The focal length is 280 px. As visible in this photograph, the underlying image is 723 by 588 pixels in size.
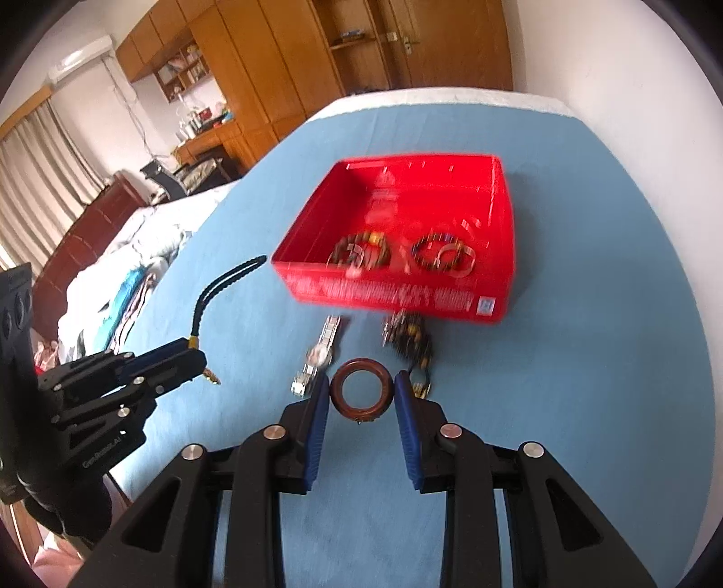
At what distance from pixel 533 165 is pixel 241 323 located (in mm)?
556

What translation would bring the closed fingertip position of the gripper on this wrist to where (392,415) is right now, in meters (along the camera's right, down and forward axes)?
(0.027, 0.058, 0.103)

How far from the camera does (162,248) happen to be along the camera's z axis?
3.750ft

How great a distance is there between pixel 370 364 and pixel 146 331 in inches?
19.44

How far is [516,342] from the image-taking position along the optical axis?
0.236 meters

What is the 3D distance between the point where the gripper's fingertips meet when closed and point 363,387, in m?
0.131

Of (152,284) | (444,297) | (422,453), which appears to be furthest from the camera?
(152,284)

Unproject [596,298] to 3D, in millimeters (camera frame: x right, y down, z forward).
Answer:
(268, -12, 230)

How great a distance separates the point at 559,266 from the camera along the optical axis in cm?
26.6

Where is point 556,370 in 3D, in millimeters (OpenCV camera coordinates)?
(183, 58, 208)

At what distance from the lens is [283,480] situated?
2.46 inches

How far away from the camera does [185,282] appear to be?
0.443 m

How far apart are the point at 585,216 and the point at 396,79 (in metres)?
2.369

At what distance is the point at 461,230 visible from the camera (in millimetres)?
332

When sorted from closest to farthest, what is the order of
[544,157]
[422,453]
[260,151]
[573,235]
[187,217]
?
[422,453], [573,235], [544,157], [187,217], [260,151]

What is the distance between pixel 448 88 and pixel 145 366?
1.219 metres

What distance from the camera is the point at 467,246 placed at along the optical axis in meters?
0.314

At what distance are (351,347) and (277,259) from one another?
5.08 inches

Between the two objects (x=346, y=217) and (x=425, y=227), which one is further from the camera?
(x=346, y=217)

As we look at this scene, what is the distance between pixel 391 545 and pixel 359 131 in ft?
2.641

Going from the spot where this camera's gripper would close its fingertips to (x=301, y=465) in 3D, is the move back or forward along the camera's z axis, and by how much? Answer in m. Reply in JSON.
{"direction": "back", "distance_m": 0.062}

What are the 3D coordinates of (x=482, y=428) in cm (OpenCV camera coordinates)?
(10.3, 10.1, 20.3)

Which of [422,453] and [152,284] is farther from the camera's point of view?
[152,284]

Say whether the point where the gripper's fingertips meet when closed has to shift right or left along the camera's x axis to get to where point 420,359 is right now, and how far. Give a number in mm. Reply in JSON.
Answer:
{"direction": "right", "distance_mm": 54}

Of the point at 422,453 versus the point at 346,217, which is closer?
the point at 422,453

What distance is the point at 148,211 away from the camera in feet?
6.211

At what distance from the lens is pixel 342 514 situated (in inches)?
7.39
